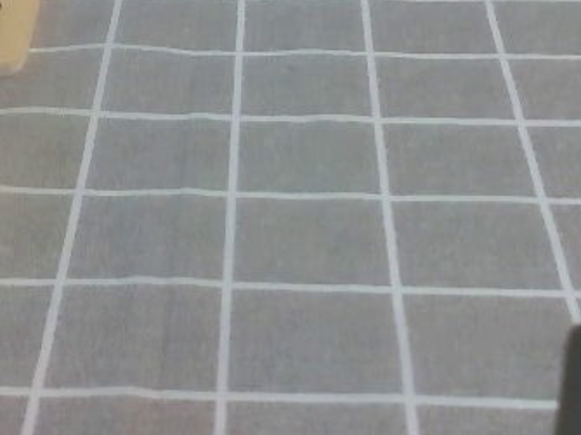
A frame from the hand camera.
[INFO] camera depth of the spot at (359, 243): 31.2 centimeters
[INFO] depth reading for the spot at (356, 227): 31.7 centimeters
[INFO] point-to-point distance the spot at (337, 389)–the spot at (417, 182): 8.7 centimeters
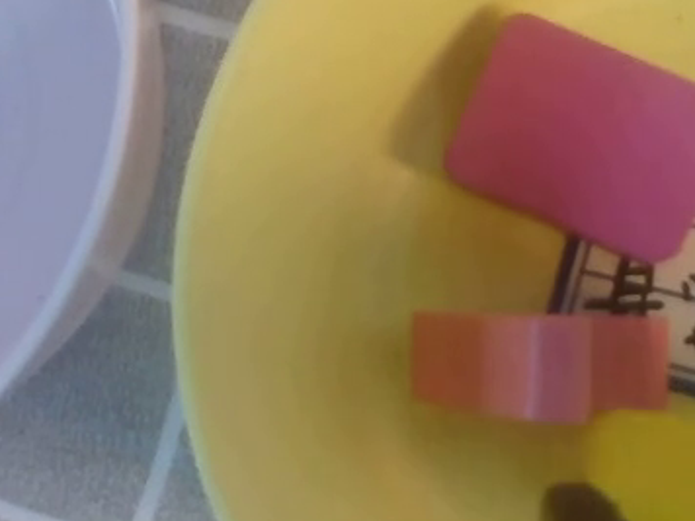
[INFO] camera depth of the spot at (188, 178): 12.8 centimeters
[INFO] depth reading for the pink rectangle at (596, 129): 15.3 centimeters
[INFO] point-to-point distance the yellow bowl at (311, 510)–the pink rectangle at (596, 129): 6.1 centimeters
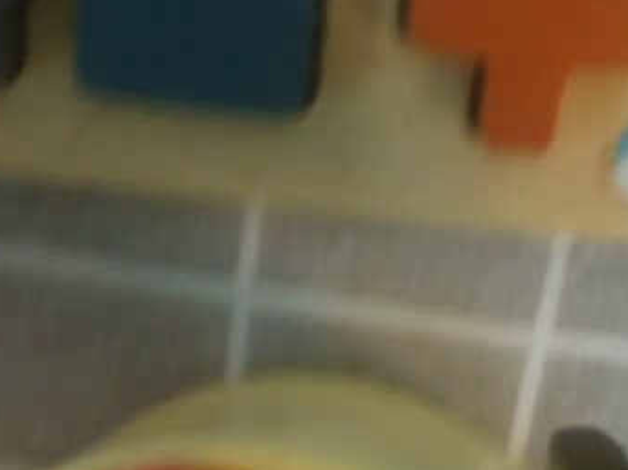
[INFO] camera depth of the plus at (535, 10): 15.3 centimeters
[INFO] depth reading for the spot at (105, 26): 16.0 centimeters
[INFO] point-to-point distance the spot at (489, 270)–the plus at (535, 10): 4.2 centimeters
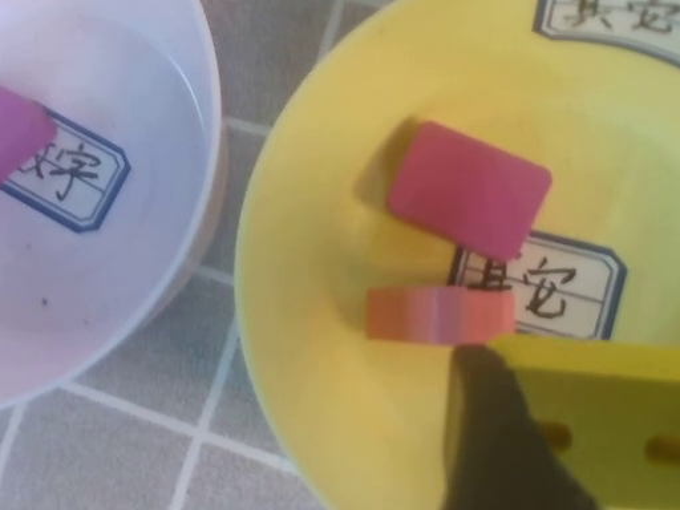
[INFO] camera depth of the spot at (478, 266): 19.2 centimeters
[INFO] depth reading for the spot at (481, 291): 18.7 centimeters
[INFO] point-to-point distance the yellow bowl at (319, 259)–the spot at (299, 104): 4.4 centimeters
